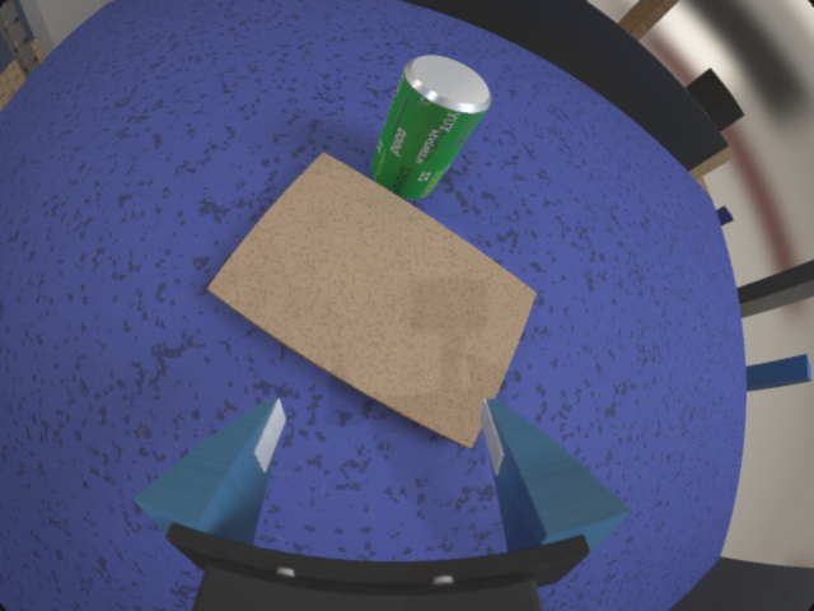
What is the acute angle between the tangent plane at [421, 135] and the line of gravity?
roughly 0°
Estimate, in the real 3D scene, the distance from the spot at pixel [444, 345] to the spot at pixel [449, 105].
roughly 16.6 cm
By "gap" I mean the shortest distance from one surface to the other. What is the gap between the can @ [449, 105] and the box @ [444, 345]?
roughly 1.6 cm
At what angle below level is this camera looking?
roughly 68°
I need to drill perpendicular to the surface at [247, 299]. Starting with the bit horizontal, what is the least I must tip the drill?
roughly 90°
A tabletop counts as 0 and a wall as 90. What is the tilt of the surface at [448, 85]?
roughly 0°
